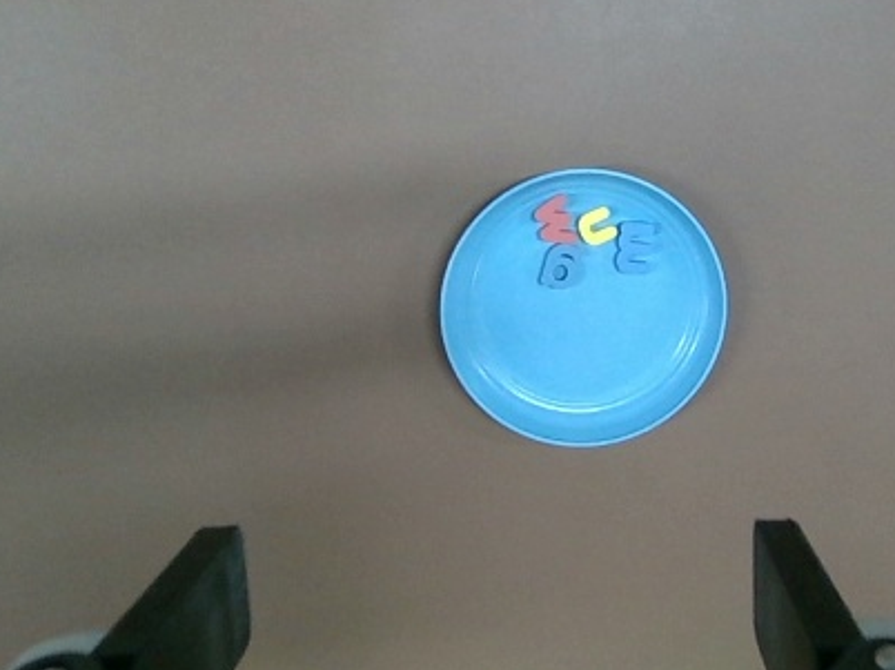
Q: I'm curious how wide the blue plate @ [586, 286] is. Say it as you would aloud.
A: twenty centimetres
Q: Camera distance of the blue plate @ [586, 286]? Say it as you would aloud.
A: sixty-one centimetres
